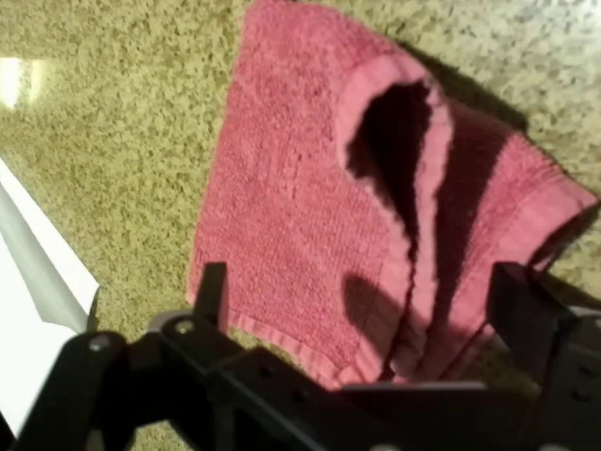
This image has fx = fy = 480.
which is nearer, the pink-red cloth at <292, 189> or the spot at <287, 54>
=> spot at <287, 54>
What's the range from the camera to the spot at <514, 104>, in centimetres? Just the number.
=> 16.3
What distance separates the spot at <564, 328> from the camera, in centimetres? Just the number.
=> 12.8
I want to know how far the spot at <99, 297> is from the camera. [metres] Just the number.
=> 0.401
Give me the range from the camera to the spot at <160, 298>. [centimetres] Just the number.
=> 33.5
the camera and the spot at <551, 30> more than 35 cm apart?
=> no
